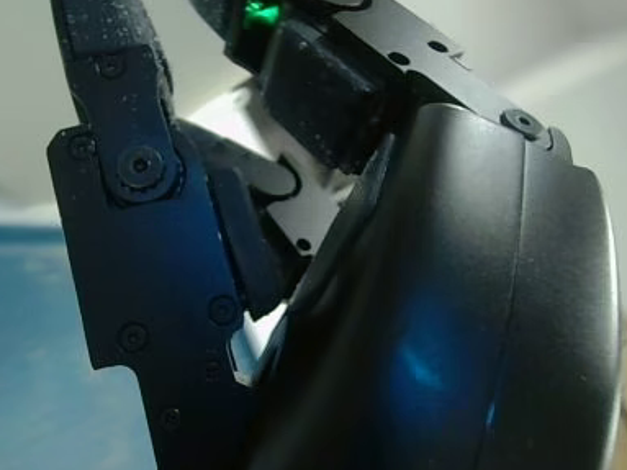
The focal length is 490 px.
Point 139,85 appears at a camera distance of 7.3 cm.
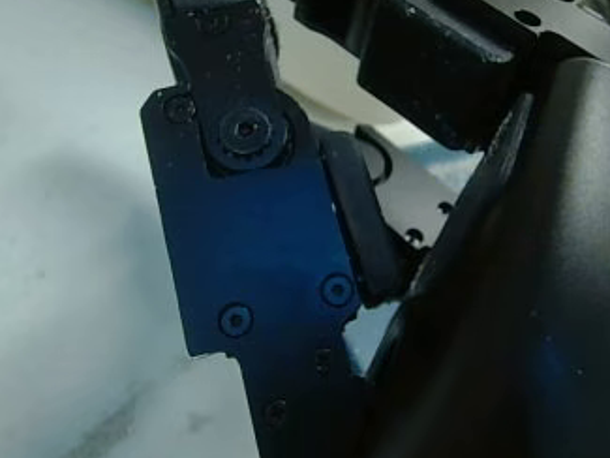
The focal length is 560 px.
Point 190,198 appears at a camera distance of 7.8 cm.
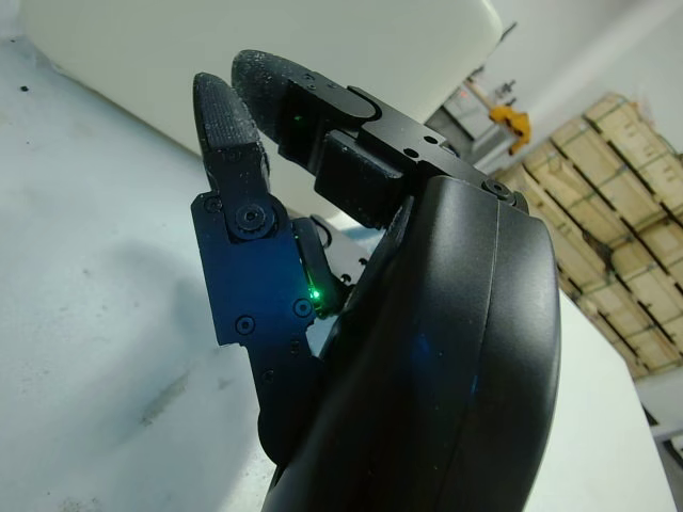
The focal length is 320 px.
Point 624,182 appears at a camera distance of 277.1 cm.
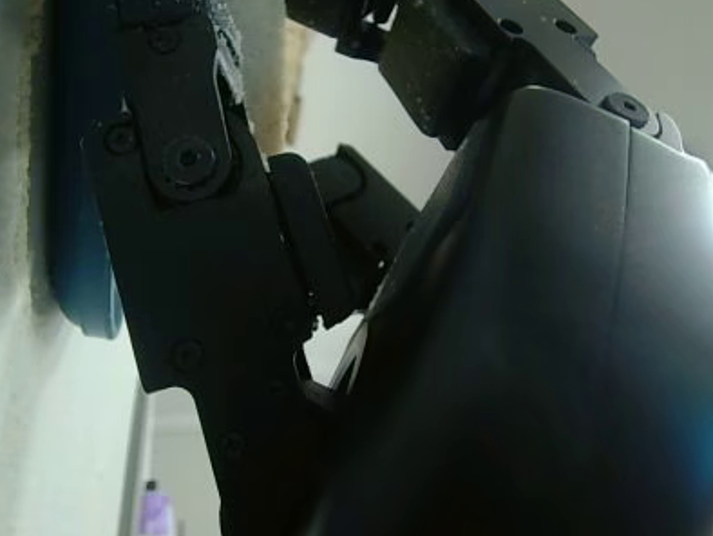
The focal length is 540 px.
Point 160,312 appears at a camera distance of 7.2 cm.
